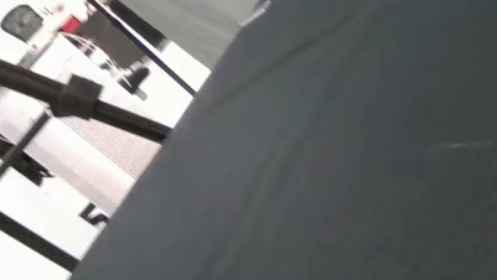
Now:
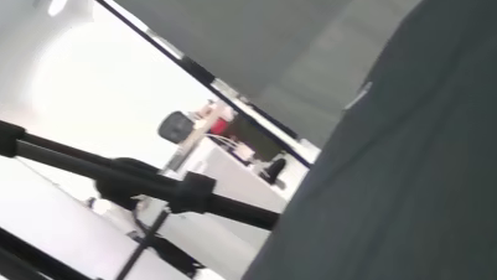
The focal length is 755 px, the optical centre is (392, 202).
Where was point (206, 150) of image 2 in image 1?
[63, 50]
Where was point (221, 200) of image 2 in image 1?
[107, 107]
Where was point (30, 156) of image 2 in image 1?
out of view
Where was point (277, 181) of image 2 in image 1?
[137, 91]
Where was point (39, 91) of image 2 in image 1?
out of view
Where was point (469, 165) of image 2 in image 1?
[386, 95]
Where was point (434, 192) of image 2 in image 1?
[350, 118]
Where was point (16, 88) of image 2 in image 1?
out of view
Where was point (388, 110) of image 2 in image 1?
[292, 31]
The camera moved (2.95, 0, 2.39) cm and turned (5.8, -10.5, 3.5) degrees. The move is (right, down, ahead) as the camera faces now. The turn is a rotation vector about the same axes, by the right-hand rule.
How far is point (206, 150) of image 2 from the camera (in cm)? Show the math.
Match in image 1: (63, 50)
Lens distortion: small
Without the rotation = (63, 50) rotated by (-5.8, 10.5, -3.5) degrees = (215, 150)
Shift in x = 215 − 206 = 9 px, too small to triangulate
Depth ≈ 274.7 cm
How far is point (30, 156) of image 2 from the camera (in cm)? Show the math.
Match in image 1: out of view, so can't triangulate
Depth ≈ 72.0 cm
